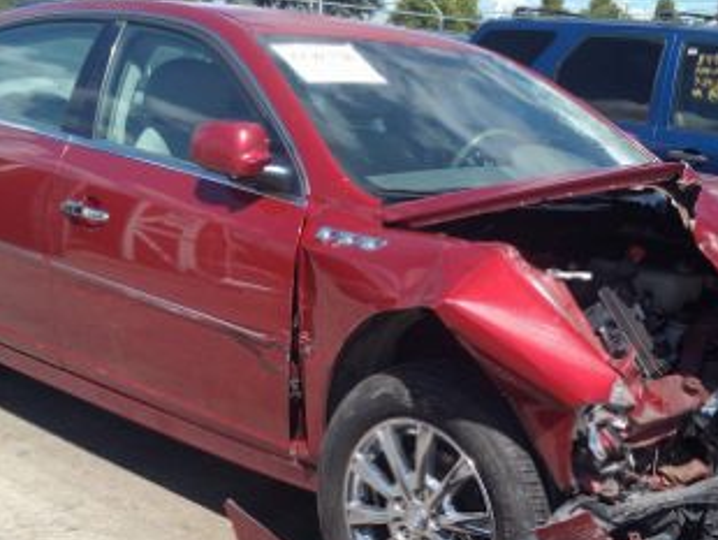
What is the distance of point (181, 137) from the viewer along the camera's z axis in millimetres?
4233

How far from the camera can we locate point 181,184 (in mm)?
4067

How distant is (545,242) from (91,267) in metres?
1.65

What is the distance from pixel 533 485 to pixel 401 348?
0.67m

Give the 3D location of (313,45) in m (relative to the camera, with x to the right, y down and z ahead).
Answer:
(-0.15, -0.78, 4.24)

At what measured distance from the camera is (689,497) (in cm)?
296

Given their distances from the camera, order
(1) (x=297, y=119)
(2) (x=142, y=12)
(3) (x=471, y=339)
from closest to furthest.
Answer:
(3) (x=471, y=339) → (1) (x=297, y=119) → (2) (x=142, y=12)

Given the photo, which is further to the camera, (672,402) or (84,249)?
(84,249)

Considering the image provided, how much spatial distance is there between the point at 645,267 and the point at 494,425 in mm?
934

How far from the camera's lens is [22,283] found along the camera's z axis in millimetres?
4800

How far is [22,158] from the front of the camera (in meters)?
4.76

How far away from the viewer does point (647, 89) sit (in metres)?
7.34

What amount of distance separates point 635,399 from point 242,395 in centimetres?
137

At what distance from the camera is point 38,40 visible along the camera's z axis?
16.8 feet

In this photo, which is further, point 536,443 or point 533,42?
point 533,42

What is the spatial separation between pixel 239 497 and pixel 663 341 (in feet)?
6.11

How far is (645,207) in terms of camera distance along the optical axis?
382 centimetres

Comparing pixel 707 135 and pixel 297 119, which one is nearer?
pixel 297 119

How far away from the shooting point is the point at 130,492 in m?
4.63

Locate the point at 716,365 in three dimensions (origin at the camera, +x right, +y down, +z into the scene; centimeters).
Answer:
(107, 28, 346)

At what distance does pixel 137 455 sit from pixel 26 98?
152 cm

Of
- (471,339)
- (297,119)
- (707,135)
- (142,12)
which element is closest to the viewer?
(471,339)

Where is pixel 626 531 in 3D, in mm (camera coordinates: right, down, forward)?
(668, 655, 2883)
